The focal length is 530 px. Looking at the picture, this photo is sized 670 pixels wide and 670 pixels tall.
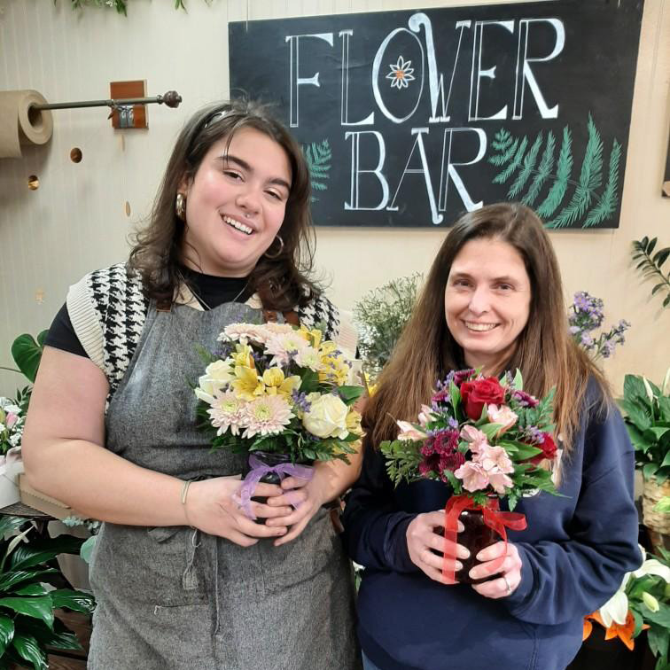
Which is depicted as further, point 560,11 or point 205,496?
point 560,11

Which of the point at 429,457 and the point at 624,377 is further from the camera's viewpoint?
the point at 624,377

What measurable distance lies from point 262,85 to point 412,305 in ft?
3.81

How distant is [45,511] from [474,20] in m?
2.51

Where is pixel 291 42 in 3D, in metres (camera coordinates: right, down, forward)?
(-0.18, -1.23, 2.24)

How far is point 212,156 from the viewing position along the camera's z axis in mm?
1043

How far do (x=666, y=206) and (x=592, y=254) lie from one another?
0.32 metres

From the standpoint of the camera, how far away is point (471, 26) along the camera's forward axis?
209 centimetres

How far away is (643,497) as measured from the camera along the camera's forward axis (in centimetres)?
203

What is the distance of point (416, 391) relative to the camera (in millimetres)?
1170

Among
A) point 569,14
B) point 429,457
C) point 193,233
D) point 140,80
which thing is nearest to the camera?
point 429,457

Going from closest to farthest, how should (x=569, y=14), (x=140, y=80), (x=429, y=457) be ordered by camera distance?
1. (x=429, y=457)
2. (x=569, y=14)
3. (x=140, y=80)

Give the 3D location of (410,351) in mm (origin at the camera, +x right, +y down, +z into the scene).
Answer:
(174, 38, 1223)

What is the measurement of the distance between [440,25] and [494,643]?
2131 millimetres

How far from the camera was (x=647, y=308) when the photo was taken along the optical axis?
2205mm

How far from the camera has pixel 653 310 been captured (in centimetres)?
220

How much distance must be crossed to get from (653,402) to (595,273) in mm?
565

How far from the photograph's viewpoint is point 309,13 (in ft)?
7.32

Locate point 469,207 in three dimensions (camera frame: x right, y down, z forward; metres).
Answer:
(0.56, -0.53, 2.24)

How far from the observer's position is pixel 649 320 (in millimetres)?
2211

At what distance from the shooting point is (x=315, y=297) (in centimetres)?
120

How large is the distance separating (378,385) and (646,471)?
1264mm
